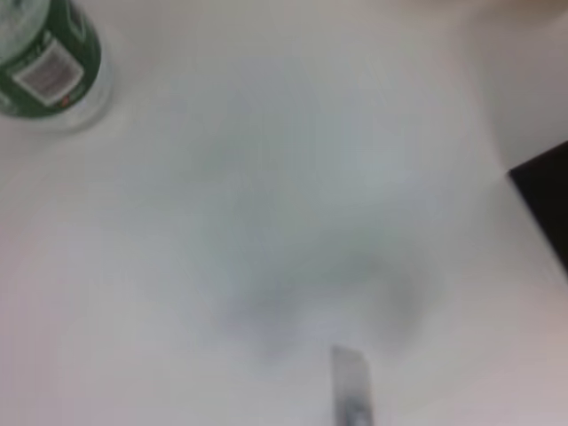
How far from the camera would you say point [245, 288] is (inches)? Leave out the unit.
10.0
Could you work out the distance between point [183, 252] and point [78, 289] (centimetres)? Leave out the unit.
5.1
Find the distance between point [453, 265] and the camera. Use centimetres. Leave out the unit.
25.8
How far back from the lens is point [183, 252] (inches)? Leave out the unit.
10.1
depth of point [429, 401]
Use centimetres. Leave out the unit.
24.6
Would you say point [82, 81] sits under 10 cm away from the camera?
No.
